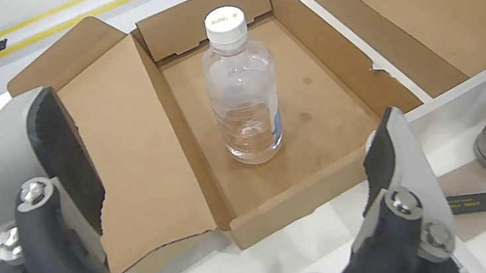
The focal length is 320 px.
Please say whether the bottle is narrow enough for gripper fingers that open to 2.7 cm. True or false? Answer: False.
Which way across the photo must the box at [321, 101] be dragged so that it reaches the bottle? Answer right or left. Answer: Left.
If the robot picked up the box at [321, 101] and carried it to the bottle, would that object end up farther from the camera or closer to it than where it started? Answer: Closer.
